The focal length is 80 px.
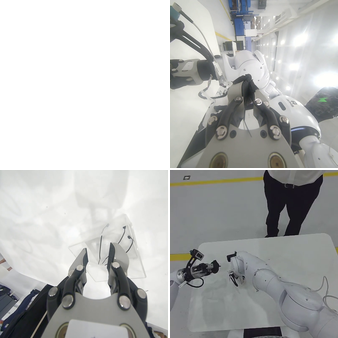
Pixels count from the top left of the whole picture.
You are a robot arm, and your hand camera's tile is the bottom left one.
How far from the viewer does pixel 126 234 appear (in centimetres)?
11.1

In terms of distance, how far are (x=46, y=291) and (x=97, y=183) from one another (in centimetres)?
96.8

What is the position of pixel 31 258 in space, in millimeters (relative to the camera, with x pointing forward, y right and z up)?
(265, -157, -11)

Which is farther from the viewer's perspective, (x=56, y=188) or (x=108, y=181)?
(x=56, y=188)

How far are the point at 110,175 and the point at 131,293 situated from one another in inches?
5.14

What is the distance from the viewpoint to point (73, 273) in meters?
0.085

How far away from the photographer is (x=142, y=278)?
6.19 inches

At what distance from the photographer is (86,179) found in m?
0.090

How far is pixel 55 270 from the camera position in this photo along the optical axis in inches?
10.63

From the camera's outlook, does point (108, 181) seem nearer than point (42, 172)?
Yes

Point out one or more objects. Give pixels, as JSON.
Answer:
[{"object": "clear plastic tray", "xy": [140, 269]}]

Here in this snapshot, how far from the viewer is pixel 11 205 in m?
0.160

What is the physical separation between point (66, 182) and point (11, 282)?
4.016m

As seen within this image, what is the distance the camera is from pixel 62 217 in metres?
0.136

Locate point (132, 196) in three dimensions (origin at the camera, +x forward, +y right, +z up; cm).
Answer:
(8.0, 6.2, 7.3)

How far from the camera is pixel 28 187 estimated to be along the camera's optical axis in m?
0.125

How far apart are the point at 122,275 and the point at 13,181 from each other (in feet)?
0.684

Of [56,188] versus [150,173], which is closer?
[150,173]
